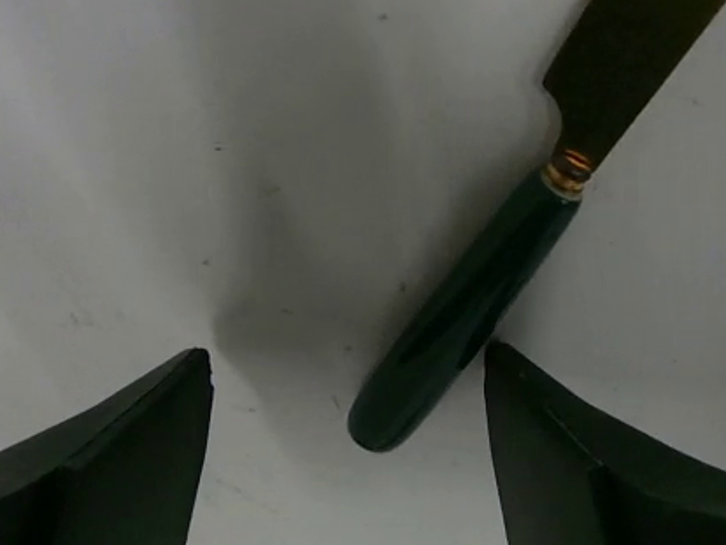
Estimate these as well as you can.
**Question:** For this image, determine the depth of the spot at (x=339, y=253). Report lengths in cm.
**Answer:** 13.9 cm.

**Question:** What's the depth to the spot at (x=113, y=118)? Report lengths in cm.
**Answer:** About 12.4 cm from the camera.

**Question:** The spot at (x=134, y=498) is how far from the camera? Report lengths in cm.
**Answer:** Around 10.0 cm.

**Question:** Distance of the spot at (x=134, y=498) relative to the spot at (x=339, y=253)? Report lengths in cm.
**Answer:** 6.0 cm

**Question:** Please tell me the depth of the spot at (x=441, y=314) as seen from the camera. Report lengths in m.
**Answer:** Close to 0.138 m.

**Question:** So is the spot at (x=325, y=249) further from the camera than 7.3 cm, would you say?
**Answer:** Yes.

